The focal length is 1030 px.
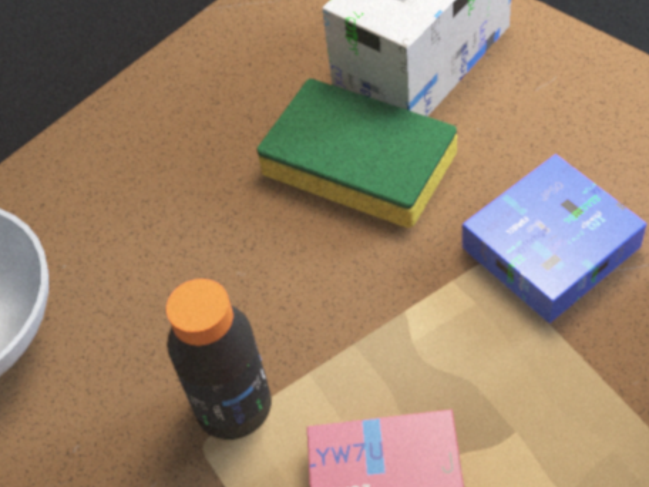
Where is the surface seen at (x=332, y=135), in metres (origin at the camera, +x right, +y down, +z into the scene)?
(0.005, -0.070, 0.674)

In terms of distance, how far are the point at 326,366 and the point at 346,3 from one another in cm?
23.4

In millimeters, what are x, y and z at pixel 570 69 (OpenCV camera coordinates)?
(175, -125, 725)

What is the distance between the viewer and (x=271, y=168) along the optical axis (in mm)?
681

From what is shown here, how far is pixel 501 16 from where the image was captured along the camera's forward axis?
28.94 inches

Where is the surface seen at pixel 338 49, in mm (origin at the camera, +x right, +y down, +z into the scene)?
(9, -129, 685)

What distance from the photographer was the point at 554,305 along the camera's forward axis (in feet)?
1.940

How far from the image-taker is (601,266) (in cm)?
60.4

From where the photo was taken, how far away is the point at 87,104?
2.451 feet

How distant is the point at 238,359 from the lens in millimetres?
526

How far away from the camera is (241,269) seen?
651mm

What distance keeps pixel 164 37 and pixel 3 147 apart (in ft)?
0.477

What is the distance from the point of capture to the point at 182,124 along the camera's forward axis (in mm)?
728

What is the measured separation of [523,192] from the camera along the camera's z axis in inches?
24.91
